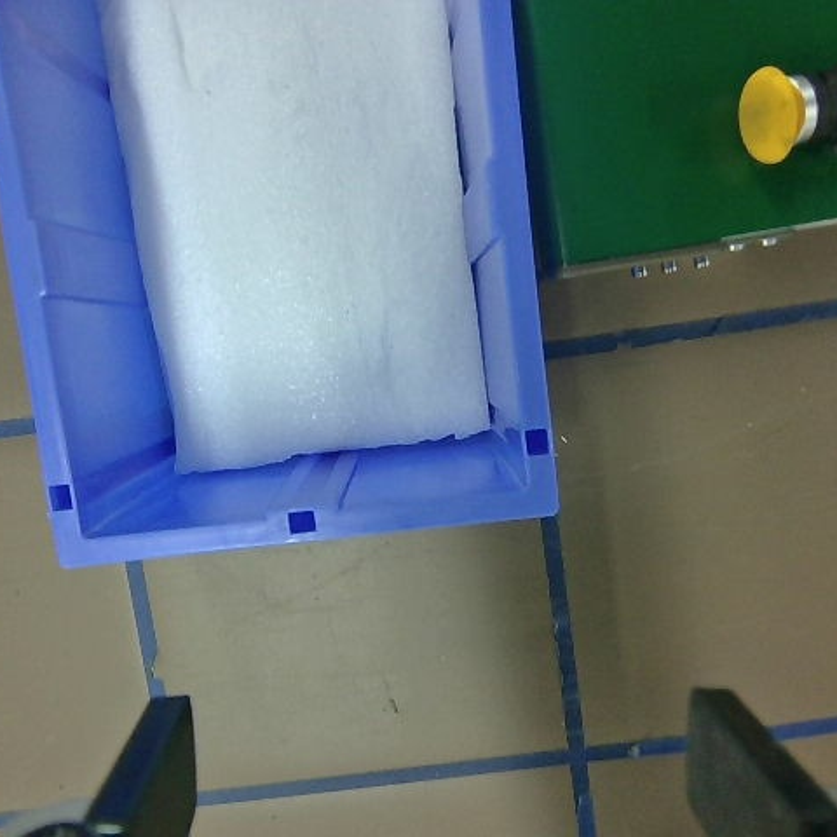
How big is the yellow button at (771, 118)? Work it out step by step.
Actual size ~ 3.9 cm
Endpoints: (771, 67), (771, 163)
Size in pixels = 163 - 67 = 96 px
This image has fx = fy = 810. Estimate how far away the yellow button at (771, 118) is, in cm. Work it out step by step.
Distance = focal length * actual size / size in pixels = 810 * 3.9 / 96 = 32.9 cm
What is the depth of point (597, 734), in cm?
47.0
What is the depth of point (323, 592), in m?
0.466
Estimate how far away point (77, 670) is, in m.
0.477
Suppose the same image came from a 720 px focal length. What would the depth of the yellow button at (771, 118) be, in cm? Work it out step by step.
Distance = focal length * actual size / size in pixels = 720 * 3.9 / 96 = 29.2 cm
